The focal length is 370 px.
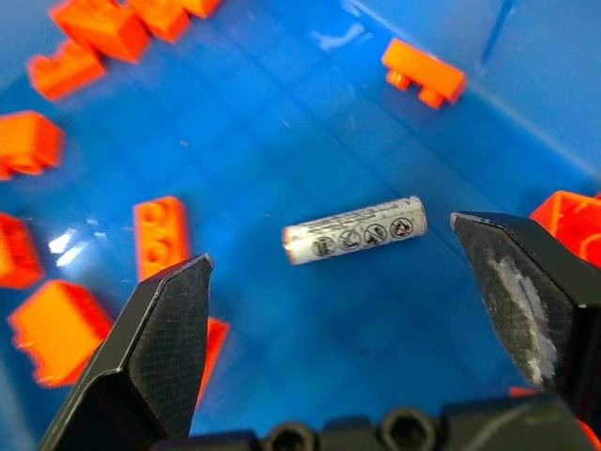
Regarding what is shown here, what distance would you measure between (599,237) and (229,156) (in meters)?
0.140

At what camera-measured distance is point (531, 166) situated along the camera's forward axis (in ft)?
0.472

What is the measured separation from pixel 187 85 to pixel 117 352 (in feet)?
0.495

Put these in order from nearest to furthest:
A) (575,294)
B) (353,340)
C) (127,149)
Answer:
(575,294) < (353,340) < (127,149)

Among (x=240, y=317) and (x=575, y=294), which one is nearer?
(x=575, y=294)

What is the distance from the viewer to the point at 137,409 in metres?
0.064

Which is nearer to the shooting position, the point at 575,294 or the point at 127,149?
the point at 575,294

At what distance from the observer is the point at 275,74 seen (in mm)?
177

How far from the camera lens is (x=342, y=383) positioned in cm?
12.7

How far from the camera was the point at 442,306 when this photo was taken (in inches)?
5.15

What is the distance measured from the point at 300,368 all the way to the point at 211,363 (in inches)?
1.27

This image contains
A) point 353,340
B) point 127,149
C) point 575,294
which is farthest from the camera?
point 127,149

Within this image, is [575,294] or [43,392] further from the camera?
[43,392]

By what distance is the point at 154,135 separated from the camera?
0.173 metres

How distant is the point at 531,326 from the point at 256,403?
9.2cm

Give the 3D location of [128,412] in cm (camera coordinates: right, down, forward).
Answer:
(-2.9, 3.2, 6.3)

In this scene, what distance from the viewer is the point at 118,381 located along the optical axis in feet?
0.198

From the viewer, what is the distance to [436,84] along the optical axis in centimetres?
14.9

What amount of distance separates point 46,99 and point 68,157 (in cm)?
4.0

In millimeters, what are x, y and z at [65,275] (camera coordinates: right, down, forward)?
(-96, 21, 153)

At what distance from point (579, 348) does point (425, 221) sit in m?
0.077

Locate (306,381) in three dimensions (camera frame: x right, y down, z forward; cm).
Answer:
(0.4, 5.4, 12.8)

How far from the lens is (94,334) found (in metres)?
0.124
